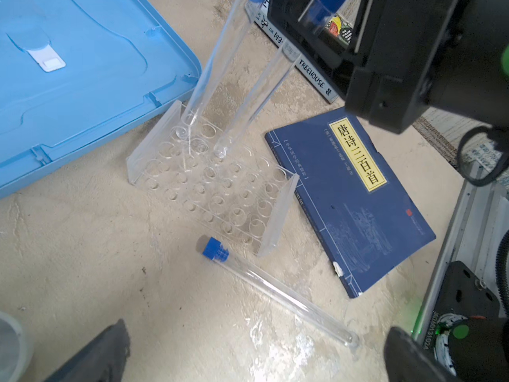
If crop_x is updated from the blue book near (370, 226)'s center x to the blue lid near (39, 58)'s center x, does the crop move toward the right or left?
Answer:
Left
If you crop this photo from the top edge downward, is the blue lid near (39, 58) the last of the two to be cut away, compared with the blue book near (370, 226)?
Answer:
No
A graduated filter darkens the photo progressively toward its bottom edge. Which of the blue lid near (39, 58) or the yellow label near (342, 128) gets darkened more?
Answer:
The yellow label
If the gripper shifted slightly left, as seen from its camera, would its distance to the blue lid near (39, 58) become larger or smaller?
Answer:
Smaller
